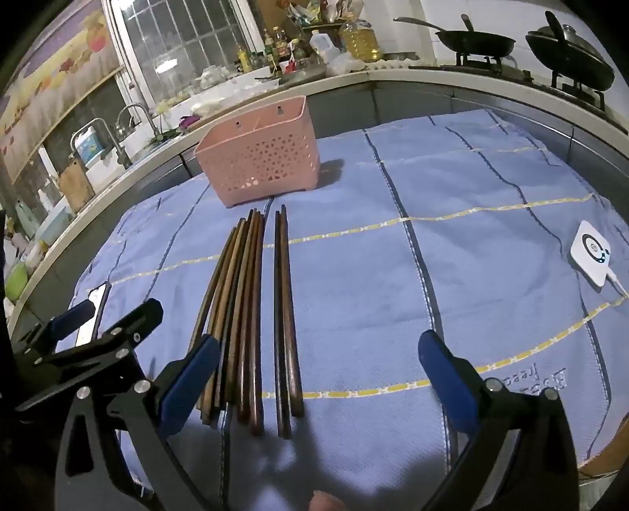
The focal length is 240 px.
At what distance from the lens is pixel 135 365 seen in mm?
80

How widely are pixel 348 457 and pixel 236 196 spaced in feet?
1.123

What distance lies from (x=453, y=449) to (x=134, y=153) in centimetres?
145.7

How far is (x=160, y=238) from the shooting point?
1.151ft

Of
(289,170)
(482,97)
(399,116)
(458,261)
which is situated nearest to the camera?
(458,261)

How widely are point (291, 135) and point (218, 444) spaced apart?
1.063 ft

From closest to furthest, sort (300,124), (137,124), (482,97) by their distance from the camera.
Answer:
(300,124), (482,97), (137,124)

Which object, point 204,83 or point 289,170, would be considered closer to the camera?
point 289,170

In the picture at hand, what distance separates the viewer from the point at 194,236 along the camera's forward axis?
0.321 meters

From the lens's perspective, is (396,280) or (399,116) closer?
(396,280)

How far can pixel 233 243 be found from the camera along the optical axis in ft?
0.913

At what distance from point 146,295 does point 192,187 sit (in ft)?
0.985

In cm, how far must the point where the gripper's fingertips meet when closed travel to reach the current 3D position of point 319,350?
5.2

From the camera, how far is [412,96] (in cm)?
61.0

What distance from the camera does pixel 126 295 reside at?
0.280m

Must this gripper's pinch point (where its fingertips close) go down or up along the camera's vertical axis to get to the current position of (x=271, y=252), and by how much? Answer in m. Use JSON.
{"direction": "up", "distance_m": 0.053}

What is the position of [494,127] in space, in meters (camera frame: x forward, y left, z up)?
(0.345, -0.381, 0.301)

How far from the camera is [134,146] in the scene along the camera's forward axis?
855 mm

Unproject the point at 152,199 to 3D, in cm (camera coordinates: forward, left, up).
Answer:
(52.5, 44.3, 18.7)

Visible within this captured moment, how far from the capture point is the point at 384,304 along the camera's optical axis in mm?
183

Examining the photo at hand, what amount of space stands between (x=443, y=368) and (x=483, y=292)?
0.381 ft

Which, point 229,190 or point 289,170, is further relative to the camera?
point 229,190

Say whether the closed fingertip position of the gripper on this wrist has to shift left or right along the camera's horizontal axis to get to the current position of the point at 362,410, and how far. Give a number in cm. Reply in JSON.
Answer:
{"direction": "right", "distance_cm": 2.9}

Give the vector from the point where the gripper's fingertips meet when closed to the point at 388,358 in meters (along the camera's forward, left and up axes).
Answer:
(0.026, -0.049, -0.026)

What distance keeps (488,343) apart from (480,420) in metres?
0.112

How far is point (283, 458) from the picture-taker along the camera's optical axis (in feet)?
0.410

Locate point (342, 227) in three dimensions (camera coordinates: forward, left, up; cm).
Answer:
(25.1, -2.7, 4.3)
